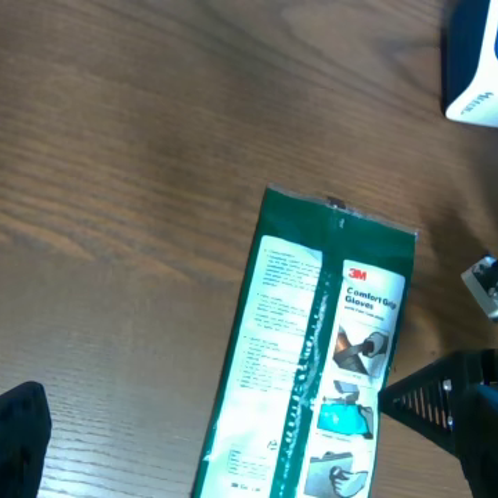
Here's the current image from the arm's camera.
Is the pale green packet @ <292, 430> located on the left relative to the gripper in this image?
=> no
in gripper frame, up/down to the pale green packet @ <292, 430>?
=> 0.201 metres down relative to the gripper axis.
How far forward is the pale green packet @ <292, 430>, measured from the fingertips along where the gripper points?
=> The pale green packet @ <292, 430> is 0.174 metres ahead.
